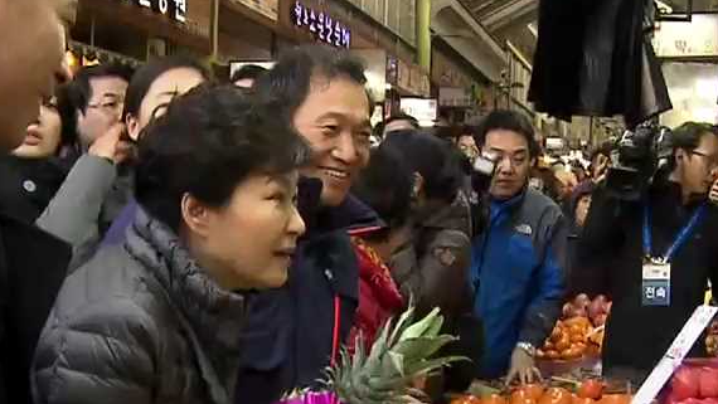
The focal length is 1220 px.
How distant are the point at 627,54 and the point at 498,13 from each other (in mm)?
18745

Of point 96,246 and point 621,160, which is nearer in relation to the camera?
point 96,246

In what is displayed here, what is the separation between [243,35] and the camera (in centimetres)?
1355

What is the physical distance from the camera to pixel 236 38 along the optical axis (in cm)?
1340

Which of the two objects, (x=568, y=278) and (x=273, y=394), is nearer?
(x=273, y=394)

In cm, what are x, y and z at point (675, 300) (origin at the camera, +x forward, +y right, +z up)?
(458, 121, -37)

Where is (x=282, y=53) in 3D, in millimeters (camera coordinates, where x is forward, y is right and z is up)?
(2900, -178, 349)

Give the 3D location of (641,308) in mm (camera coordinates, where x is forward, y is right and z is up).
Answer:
(4593, 1079, -408)

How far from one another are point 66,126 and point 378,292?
181 cm

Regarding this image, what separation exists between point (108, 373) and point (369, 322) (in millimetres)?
1261

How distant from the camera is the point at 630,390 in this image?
13.2 ft

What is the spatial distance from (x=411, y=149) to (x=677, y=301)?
1298mm

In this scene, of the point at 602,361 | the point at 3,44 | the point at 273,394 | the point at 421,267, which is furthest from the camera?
the point at 602,361

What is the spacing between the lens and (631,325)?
461 centimetres

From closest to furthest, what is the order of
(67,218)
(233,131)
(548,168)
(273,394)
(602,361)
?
1. (233,131)
2. (273,394)
3. (67,218)
4. (602,361)
5. (548,168)

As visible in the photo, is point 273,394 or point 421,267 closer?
point 273,394

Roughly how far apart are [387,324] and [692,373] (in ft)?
5.19

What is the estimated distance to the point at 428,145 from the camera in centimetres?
406

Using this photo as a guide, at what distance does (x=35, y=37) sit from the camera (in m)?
1.40

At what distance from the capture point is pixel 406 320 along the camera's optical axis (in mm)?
2472

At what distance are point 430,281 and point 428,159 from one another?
45 centimetres

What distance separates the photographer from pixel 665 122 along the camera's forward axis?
41.7 feet

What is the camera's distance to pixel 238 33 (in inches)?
527
